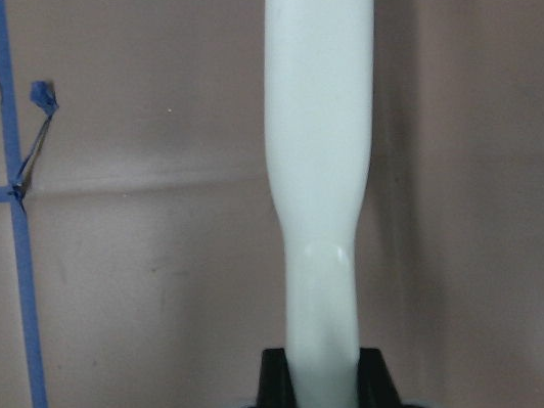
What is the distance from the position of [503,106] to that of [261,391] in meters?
0.246

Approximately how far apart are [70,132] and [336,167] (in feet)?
0.693

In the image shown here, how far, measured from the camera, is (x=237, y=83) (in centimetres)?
30.0

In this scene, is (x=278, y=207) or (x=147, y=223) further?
(x=147, y=223)

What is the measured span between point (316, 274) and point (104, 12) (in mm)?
237

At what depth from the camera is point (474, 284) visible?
29.5 centimetres

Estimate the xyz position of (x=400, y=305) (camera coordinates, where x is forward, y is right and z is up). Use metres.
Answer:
(0.297, 0.081, -0.064)

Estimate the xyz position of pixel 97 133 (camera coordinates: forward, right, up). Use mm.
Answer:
(306, -110, 45)

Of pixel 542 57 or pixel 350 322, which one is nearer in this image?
pixel 350 322

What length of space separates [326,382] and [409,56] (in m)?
0.217

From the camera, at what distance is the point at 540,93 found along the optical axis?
29.0 centimetres

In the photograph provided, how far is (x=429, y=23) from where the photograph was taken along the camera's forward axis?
0.961 feet

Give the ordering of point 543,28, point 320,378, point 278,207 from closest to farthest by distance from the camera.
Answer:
point 320,378 → point 278,207 → point 543,28

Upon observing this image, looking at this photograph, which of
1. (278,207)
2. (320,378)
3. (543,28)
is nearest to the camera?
(320,378)

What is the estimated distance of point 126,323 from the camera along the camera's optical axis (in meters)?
0.308

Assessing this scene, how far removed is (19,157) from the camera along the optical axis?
0.309m

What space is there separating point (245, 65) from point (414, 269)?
16.7 centimetres

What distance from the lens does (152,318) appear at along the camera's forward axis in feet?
1.006

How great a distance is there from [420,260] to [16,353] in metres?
0.267

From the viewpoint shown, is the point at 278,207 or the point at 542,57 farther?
the point at 542,57

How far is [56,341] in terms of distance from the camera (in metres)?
0.311

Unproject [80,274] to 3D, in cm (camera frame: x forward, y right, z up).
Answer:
(30.9, -12.3, -4.5)

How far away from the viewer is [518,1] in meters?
0.290
